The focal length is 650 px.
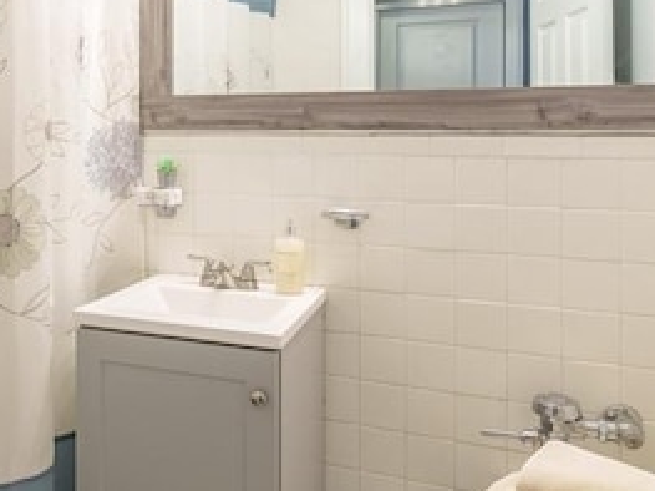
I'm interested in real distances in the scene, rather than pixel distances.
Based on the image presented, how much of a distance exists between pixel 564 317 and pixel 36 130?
121 centimetres

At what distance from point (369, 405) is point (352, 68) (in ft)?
2.67

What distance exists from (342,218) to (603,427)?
68 cm

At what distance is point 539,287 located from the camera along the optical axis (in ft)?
5.14

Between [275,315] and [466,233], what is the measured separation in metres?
0.48

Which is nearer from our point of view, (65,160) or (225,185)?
(65,160)

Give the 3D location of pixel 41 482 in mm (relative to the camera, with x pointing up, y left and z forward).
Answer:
(-515, 637, 1417)

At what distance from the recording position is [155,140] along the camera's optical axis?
173 centimetres

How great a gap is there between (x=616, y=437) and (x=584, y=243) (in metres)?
0.40

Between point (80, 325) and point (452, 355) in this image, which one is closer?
point (80, 325)

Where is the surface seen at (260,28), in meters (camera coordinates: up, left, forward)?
(0.57, 0.18, 1.65)

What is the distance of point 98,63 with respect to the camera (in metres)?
1.54

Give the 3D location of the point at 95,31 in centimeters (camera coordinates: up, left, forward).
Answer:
(55, 59, 153)

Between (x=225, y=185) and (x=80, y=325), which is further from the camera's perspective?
(x=225, y=185)

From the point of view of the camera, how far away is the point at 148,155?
1.74 metres

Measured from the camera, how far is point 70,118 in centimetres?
142

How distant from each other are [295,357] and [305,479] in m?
0.30

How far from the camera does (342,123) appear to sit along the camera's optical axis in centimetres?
160

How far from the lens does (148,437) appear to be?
1.37 meters

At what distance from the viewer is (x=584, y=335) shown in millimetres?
1558

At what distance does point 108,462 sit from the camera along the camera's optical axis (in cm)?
139
